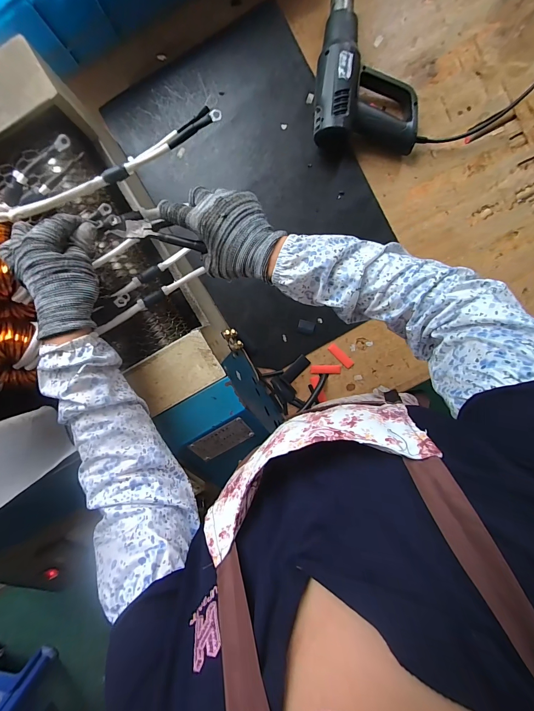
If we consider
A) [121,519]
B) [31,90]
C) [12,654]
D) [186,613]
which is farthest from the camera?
[12,654]

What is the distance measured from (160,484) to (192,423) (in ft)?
0.335

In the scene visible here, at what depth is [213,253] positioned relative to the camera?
33.9cm

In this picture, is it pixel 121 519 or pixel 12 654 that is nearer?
pixel 121 519

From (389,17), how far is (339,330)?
55.4 cm

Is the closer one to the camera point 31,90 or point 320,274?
point 320,274

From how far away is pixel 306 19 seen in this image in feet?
1.774

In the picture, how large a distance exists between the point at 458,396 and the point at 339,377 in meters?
0.389

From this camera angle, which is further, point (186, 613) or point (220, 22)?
point (220, 22)

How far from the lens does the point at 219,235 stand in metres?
0.321

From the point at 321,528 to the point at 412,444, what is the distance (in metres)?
0.096

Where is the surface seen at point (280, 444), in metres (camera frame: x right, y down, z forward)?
(0.012, 0.075, 0.259)

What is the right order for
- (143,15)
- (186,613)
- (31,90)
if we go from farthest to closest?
(143,15), (31,90), (186,613)

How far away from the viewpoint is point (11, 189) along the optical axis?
0.354m

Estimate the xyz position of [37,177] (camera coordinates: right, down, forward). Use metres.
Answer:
(-0.291, -0.226, 0.391)

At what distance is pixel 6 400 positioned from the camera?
508mm

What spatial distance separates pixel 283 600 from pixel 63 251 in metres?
0.358

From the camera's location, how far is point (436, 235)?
0.604 m

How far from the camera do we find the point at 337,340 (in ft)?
2.062

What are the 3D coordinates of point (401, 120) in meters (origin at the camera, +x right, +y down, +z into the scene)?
(0.242, -0.423, 0.553)

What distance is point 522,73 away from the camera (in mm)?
551

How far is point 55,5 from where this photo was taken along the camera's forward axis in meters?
0.455

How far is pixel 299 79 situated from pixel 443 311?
538 mm
